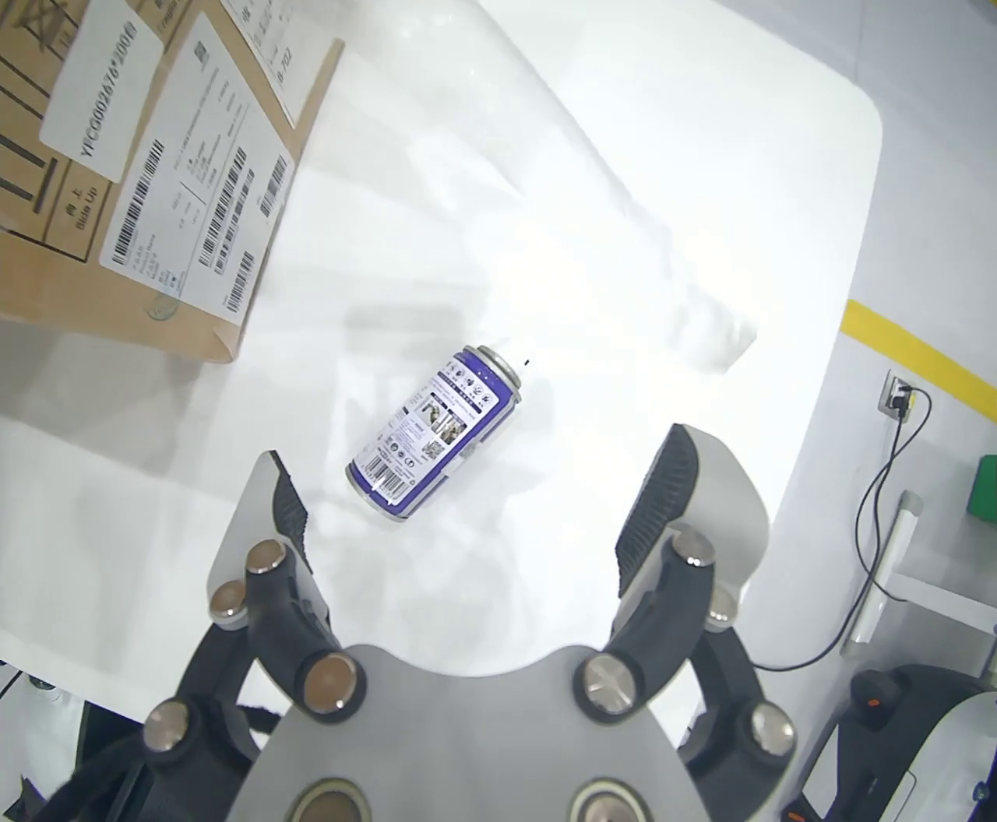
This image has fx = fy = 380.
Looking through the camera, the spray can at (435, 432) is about 18.6 centimetres away.
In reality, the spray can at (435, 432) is 4.1 centimetres wide.
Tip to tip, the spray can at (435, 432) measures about 9.7 centimetres.
